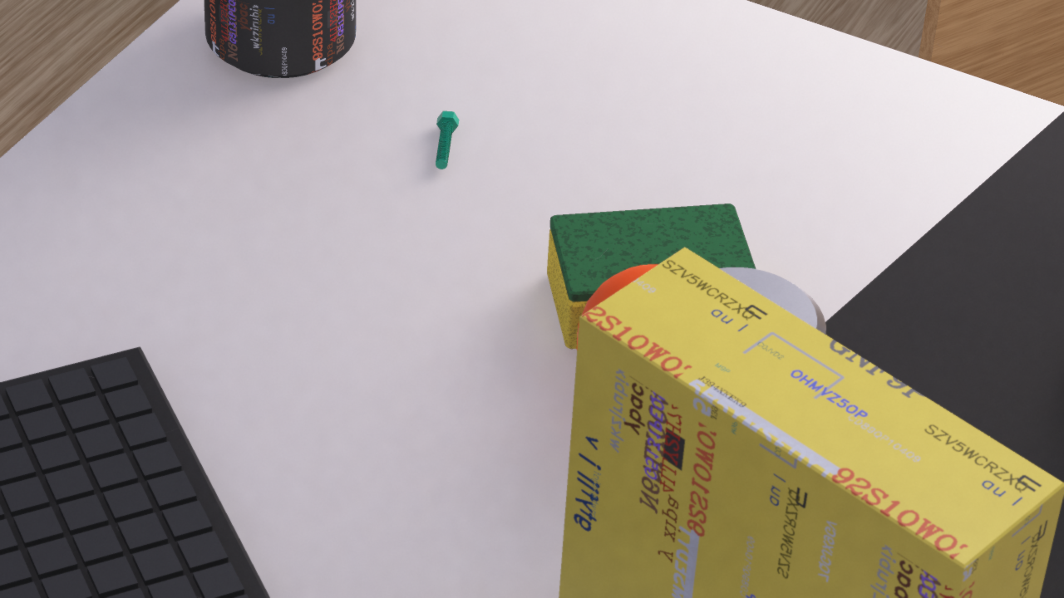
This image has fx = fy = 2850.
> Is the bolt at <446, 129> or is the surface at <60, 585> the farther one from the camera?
The more distant is the bolt at <446, 129>.
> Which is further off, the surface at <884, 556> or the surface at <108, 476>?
The surface at <108, 476> is the more distant one.
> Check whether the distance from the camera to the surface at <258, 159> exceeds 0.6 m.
yes
